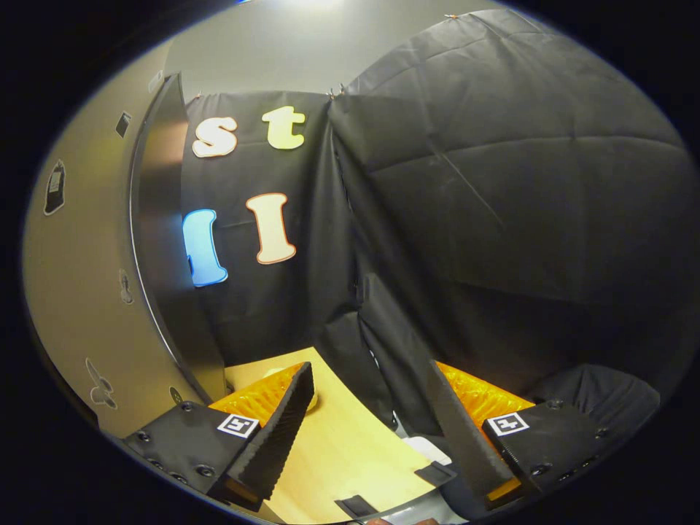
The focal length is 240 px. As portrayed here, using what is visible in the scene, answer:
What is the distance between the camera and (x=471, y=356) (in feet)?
1.845

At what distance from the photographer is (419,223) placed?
621 millimetres

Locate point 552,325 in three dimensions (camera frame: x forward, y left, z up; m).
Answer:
(0.347, -0.437, -0.155)

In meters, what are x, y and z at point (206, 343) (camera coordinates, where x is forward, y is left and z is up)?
(0.456, 0.352, -0.218)

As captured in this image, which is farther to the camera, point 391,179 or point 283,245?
point 283,245

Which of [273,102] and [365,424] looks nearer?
[365,424]

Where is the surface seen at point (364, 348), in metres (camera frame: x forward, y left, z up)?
(0.986, -0.059, -0.442)

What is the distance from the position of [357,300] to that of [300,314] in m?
0.266

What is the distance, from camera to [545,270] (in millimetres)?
343

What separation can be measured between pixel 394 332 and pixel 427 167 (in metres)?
0.675

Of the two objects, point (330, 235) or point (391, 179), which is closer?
point (391, 179)

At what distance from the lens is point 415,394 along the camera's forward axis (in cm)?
84.9

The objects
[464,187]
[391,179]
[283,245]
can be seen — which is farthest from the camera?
[283,245]

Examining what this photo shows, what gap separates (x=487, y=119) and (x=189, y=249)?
0.962 meters

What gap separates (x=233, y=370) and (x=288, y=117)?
1.270m

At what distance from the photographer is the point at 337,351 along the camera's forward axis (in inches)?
39.65

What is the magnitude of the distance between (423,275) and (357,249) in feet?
1.293

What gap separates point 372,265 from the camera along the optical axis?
0.933m

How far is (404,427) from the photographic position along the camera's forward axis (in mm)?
1002

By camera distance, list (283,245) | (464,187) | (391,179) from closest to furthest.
(464,187) → (391,179) → (283,245)

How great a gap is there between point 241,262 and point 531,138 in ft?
3.169

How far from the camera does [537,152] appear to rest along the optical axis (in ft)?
0.939

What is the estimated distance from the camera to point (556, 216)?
297 millimetres
